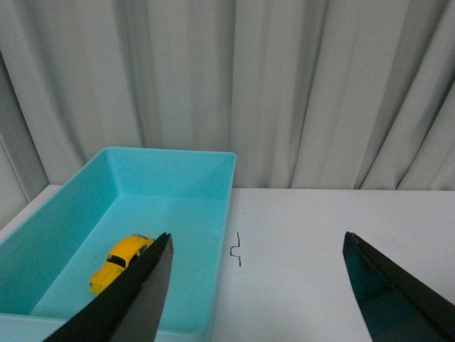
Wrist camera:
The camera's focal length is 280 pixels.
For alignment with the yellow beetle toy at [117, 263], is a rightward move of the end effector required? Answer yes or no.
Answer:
no
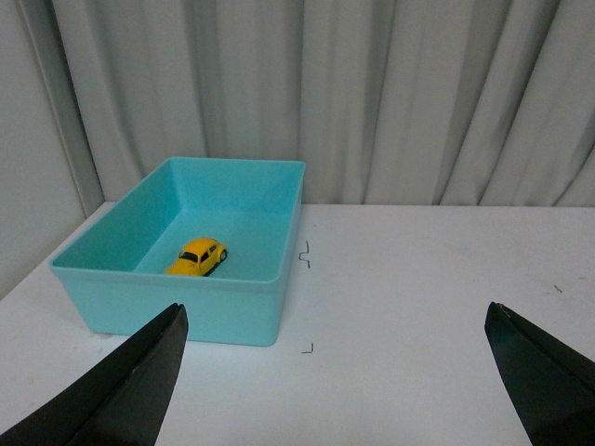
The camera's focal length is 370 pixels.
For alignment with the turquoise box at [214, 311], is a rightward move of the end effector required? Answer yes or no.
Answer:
no
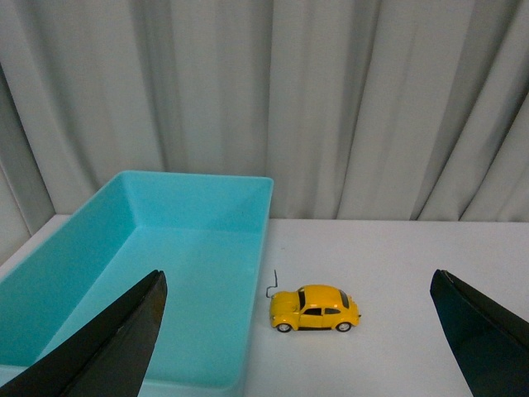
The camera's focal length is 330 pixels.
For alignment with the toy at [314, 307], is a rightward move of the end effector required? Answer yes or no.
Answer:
yes
